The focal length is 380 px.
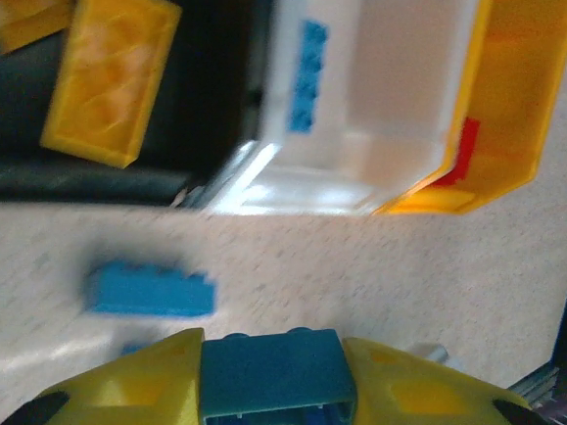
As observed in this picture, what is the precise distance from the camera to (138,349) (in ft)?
0.757

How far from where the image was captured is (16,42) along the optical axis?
15.5cm

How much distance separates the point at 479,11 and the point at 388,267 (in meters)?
0.209

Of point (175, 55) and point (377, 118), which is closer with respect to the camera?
point (175, 55)

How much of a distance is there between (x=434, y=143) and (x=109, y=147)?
0.169m

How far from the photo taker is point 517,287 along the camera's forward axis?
1.658ft

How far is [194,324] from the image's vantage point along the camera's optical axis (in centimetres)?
24.5

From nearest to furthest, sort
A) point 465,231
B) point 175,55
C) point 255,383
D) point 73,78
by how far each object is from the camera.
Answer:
point 255,383
point 73,78
point 175,55
point 465,231

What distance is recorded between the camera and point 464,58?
0.684ft

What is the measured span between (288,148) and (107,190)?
124mm

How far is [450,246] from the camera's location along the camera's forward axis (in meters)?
0.391

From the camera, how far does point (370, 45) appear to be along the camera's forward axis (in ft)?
0.833

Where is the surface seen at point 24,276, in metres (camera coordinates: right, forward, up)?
(-0.129, 0.184, -0.032)

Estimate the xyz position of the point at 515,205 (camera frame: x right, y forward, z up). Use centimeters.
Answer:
(27.1, 44.9, 0.8)

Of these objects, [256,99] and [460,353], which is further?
[460,353]

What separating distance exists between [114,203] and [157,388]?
12.0cm

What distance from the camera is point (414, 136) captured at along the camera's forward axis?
0.227m

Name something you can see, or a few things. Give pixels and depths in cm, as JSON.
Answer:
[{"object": "black container", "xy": [106, 170], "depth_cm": 15.4}, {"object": "white container", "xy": [401, 79], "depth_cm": 23.4}, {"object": "blue lego", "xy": [275, 378], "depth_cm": 7.8}]
